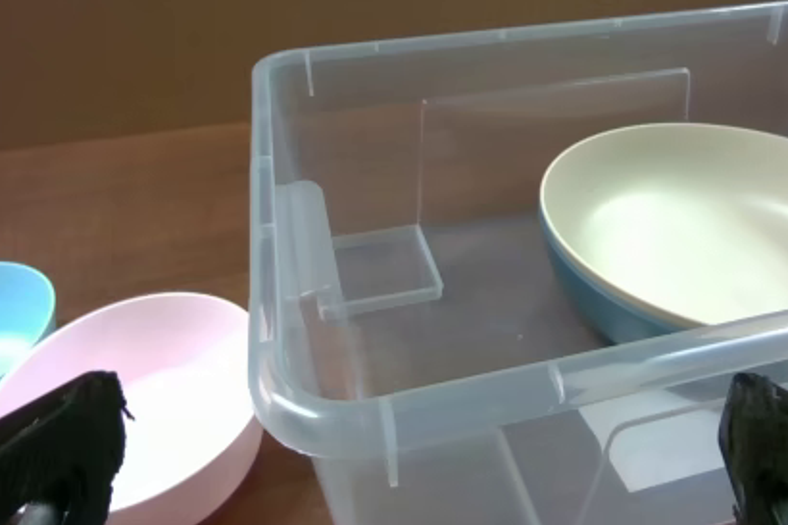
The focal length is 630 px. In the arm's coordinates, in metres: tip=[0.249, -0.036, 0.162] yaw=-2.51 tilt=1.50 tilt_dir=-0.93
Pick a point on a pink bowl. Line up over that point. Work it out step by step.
Pink bowl: at (166, 337)
Where the gripper would land: below the image
Gap right in the image ≈ -0.135 m
Gap up in the image ≈ 0.164 m
Image right, in the arm's axes = (cos(yaw), sin(yaw)) = (cos(-2.51), sin(-2.51)) = (-0.807, -0.590)
Image up, in the arm's axes = (-sin(yaw), cos(yaw)) = (0.590, -0.807)
Move = gap right × image right + gap up × image up = -0.135 × (-0.807, -0.590) + 0.164 × (0.590, -0.807) = (0.206, -0.053) m
Goal = tip + move = (0.249, -0.036) + (0.206, -0.053) = (0.455, -0.089) m
Length of the move = √(0.206² + (-0.053)²) = 0.213 m
Lined up before moving (within 0.02 m)? 0.213 ≥ 0.02, so no
